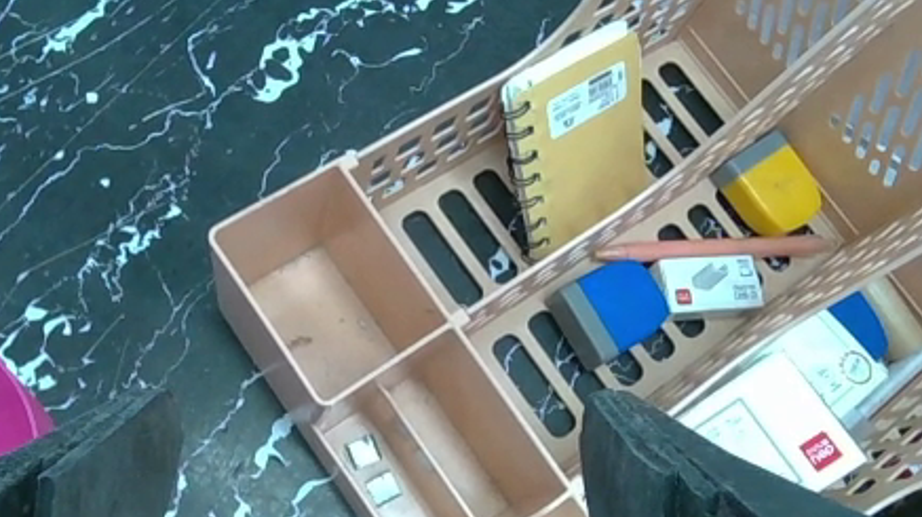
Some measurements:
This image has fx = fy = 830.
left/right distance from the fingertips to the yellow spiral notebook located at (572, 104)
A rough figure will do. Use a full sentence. The side offset from the fingertips to the yellow spiral notebook located at (572, 104) works out to 3 inches right.
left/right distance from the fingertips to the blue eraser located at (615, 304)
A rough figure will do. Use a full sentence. The side offset from the fingertips to the blue eraser located at (615, 304) works out to 4 inches right.
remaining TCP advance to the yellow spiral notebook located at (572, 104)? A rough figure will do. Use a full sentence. The axial distance from the jaws to the yellow spiral notebook located at (572, 104) is 9 inches.
